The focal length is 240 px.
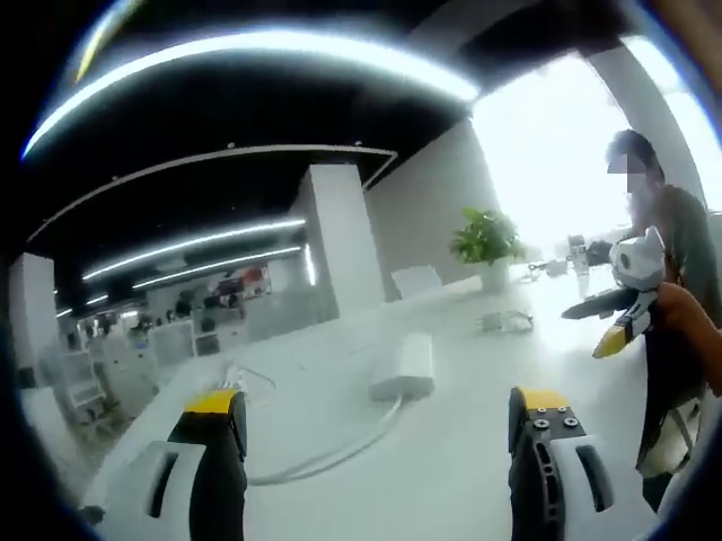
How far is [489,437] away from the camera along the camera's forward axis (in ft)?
0.556

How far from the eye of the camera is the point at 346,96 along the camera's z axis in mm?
1745

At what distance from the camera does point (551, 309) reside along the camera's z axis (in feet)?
1.473

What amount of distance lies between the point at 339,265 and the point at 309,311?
156.2 cm

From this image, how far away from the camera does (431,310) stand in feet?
2.736

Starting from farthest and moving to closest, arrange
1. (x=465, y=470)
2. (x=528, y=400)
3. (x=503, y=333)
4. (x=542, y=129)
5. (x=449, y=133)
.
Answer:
1. (x=449, y=133)
2. (x=542, y=129)
3. (x=503, y=333)
4. (x=465, y=470)
5. (x=528, y=400)

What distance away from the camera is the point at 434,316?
73.2 cm

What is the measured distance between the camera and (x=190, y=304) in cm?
346.8

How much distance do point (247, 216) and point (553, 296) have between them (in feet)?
13.844

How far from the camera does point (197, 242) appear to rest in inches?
136.50

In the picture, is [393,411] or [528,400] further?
[393,411]

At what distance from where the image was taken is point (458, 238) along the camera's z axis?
39.51 inches

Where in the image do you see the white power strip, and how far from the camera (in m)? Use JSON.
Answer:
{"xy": [406, 366], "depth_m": 0.335}

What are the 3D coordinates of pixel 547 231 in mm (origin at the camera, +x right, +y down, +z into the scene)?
(1600, -461, 1695)

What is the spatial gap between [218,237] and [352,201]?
102.92 inches

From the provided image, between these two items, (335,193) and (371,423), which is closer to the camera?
(371,423)

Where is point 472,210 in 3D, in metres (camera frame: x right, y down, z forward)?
(0.431, -0.309, 0.924)

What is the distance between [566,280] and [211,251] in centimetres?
485.4

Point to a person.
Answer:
(677, 316)

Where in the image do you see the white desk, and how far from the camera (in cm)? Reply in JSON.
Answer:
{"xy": [451, 473], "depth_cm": 14.1}
